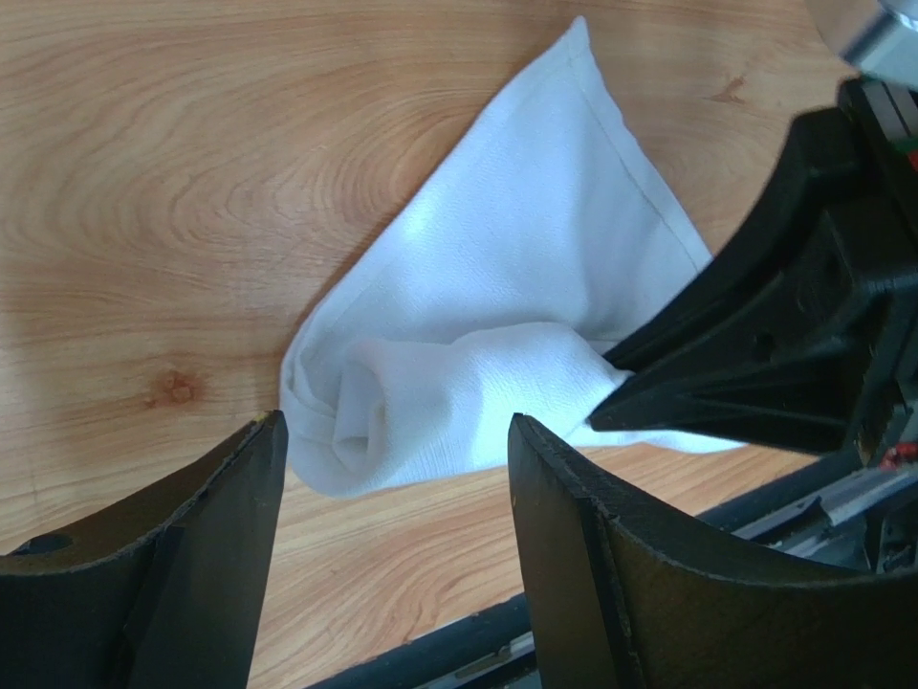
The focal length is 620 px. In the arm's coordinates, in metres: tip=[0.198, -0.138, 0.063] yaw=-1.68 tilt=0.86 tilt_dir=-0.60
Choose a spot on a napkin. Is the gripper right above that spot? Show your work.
Napkin: at (497, 274)
Where the gripper would land: (316, 388)
Gap right in the image: about 0.071 m
Gap up in the image: about 0.036 m
Image right, in the arm's axes = (cos(yaw), sin(yaw)) = (cos(-1.68), sin(-1.68)) = (-0.109, -0.994)
Image up, in the arm's axes = (-sin(yaw), cos(yaw)) = (0.994, -0.109)
Move = gap right * image right + gap up * image up = 0.071 * (-0.109, -0.994) + 0.036 * (0.994, -0.109) = (0.028, -0.074) m
Goal = tip + move = (0.198, -0.138) + (0.028, -0.074) = (0.226, -0.212) m
Length of the move = sqrt(0.028^2 + (-0.074)^2) = 0.079 m
Lined up (within 0.02 m)? 0.079 >= 0.02, so no
